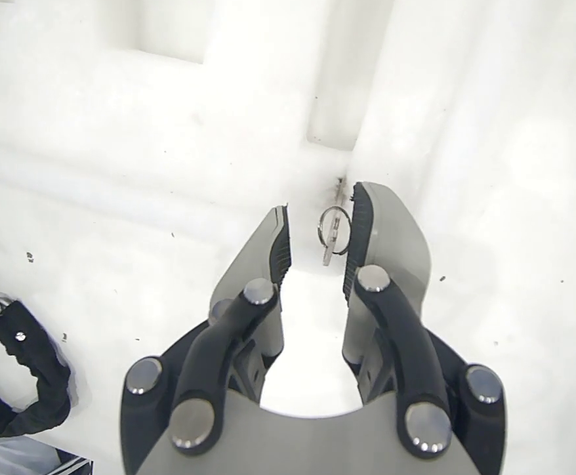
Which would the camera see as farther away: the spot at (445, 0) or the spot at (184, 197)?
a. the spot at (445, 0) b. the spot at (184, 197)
b.

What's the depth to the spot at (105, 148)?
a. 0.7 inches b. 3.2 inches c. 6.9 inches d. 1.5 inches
c.

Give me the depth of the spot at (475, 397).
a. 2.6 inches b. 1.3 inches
a.

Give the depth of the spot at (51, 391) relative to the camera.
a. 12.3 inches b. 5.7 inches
a.

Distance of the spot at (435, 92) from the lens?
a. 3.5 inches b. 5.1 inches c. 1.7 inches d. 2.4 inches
b.

